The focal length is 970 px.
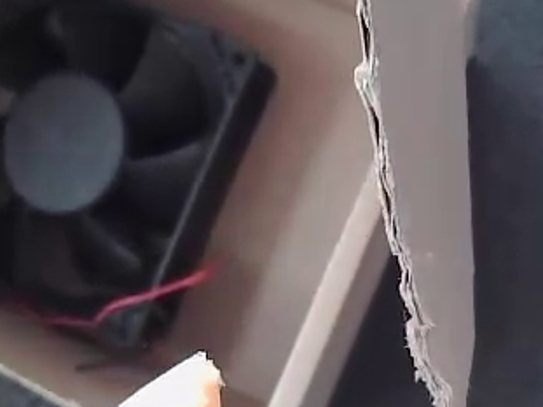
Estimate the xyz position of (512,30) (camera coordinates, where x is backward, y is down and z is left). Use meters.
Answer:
(-0.285, -0.054, -0.073)

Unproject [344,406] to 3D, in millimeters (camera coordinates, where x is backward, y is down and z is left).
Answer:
(-285, 61, -21)

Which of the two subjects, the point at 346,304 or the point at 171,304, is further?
the point at 171,304

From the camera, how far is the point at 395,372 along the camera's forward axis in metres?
0.283

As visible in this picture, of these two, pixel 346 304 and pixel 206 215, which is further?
pixel 206 215

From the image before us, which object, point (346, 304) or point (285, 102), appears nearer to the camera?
point (346, 304)

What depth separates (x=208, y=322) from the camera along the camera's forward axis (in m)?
0.294

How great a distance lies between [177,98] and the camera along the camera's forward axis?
287mm

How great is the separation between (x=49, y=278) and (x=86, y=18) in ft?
0.269

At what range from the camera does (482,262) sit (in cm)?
28.2

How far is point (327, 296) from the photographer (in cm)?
20.3

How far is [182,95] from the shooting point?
287 millimetres

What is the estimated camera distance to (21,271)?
29.6cm

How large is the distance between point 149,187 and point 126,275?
0.027 m

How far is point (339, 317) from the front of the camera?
208mm

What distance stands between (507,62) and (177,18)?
101 millimetres

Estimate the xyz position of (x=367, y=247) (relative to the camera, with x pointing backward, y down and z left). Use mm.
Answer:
(-205, 9, -20)

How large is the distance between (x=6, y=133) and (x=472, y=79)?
0.145m

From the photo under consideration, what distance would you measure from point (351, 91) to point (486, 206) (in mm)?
54

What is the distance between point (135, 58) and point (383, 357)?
0.388 ft

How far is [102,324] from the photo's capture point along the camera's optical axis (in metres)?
0.285
